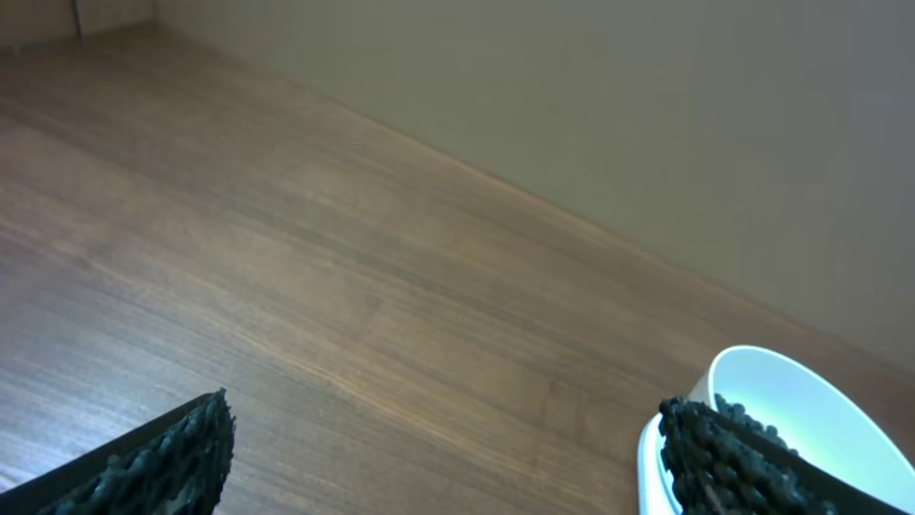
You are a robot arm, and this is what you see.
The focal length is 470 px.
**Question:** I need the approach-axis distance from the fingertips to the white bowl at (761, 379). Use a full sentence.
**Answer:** To be level with the white bowl at (761, 379), the gripper must still advance 0.222 meters.

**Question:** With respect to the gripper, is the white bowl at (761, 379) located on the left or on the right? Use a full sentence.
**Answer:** In this image, the white bowl at (761, 379) sits on the gripper's right.

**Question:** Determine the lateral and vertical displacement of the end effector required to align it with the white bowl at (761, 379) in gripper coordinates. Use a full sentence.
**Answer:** The sideways and vertical offset from the gripper's axis to the white bowl at (761, 379) is 0.244 meters to the right and 0.180 meters down.

